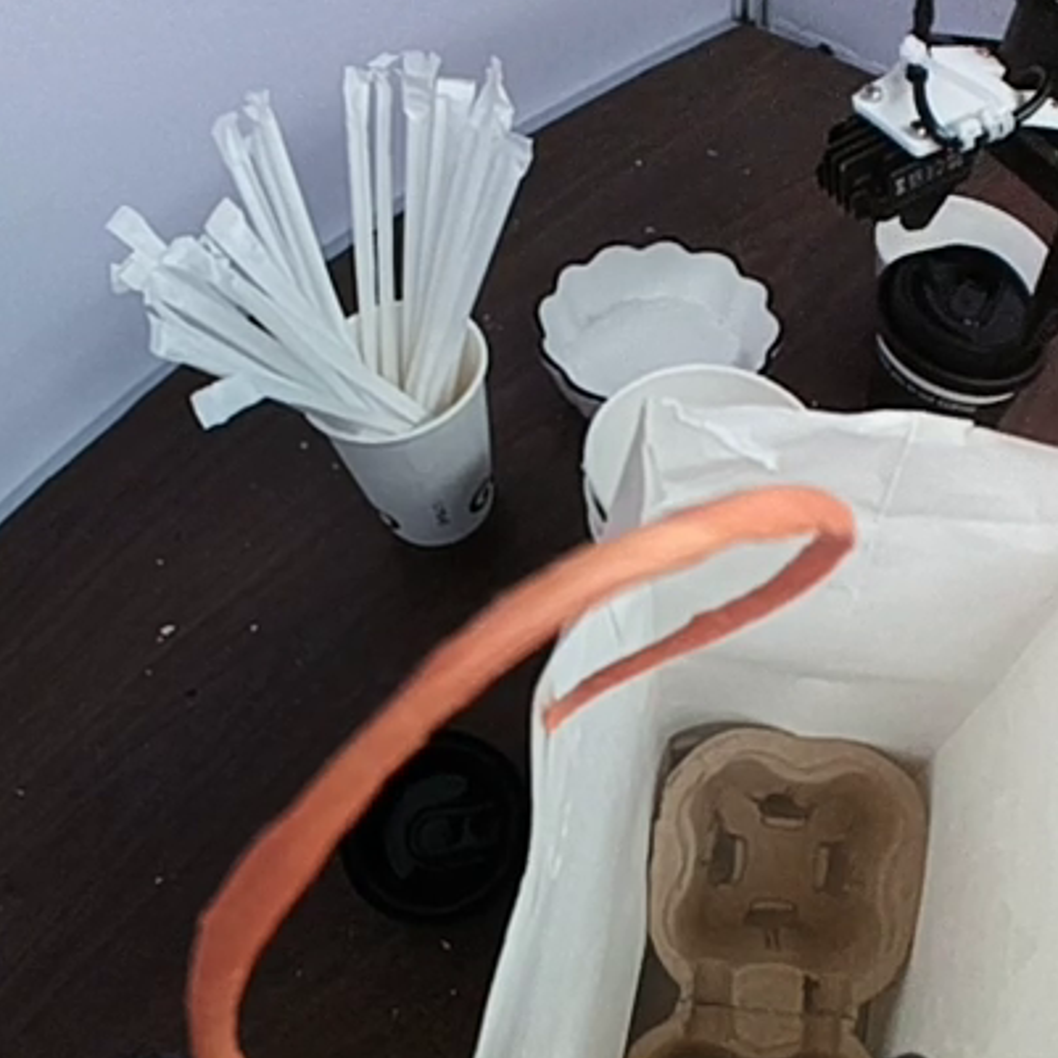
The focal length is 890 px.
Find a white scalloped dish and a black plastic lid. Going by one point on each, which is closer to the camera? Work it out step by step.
White scalloped dish: at (631, 312), depth ≈ 51.7 cm
Black plastic lid: at (436, 845), depth ≈ 39.8 cm
Compare the depths: 39.8 < 51.7
Answer: black plastic lid
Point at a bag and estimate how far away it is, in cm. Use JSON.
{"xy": [1025, 629], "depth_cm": 21.2}
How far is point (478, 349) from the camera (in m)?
0.387
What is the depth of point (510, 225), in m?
0.585
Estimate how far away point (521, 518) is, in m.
0.475
